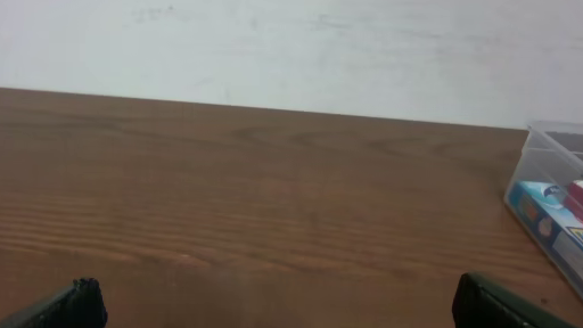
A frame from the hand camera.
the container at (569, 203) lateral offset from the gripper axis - 27.6 centimeters to the right
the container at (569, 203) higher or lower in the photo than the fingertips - higher
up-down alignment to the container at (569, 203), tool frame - 10.9 centimeters down
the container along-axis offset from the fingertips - 21.6 centimeters
